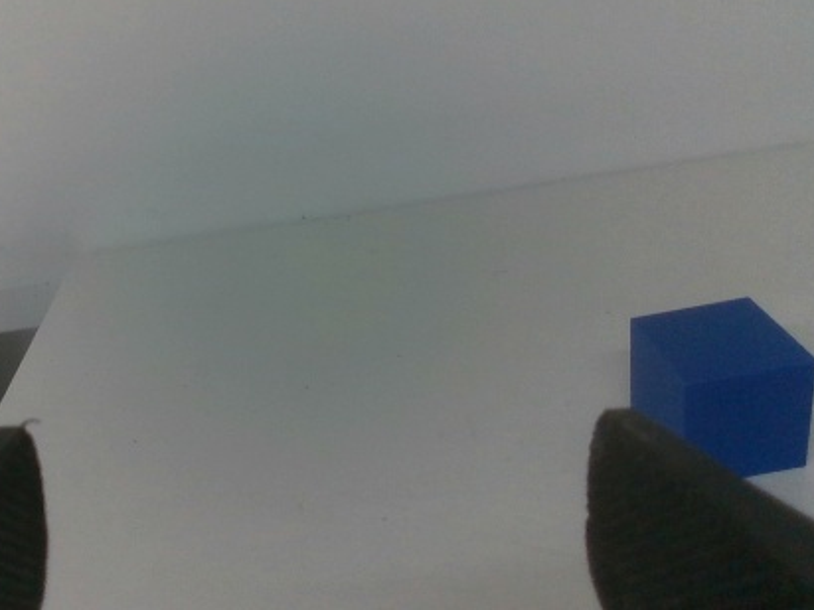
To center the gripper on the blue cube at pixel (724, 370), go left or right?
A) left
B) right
B) right
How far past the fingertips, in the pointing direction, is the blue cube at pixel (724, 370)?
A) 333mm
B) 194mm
B) 194mm
